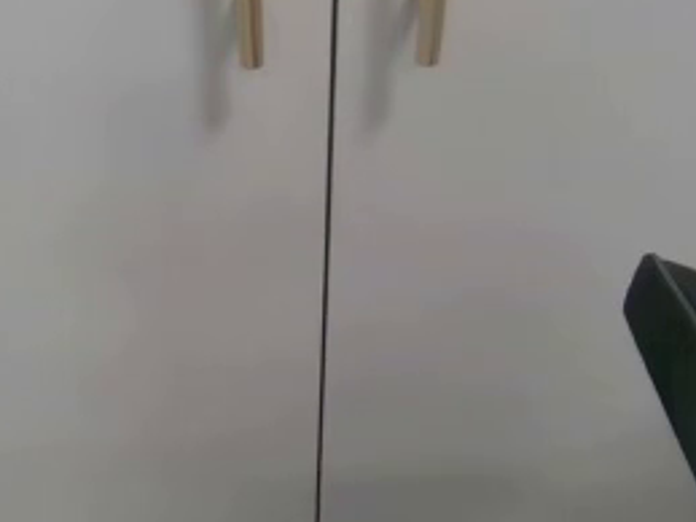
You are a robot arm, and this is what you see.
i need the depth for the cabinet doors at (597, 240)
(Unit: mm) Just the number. 571
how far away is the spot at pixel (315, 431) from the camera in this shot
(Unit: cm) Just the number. 65.6
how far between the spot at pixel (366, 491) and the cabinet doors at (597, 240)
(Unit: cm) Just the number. 27.8
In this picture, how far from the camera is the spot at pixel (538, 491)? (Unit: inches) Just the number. 28.6
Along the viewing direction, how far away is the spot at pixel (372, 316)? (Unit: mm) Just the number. 589
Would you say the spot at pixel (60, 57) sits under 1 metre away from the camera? Yes
